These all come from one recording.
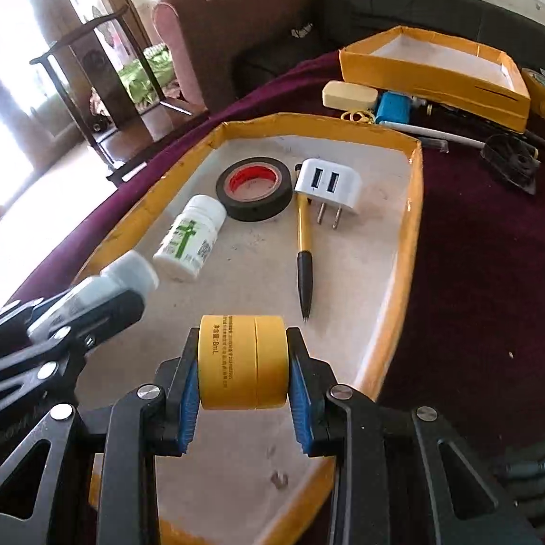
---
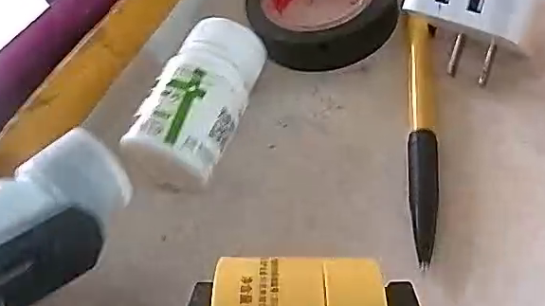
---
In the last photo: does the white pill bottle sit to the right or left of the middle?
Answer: left
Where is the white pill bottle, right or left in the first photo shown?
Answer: left
